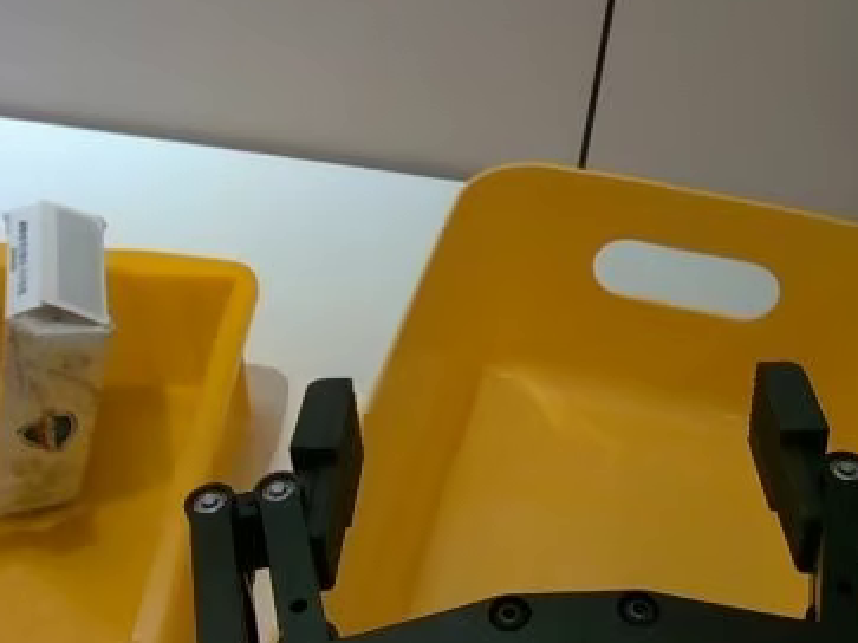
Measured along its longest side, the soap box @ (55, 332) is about 0.117m.
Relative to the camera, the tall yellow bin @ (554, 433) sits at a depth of 0.431m.
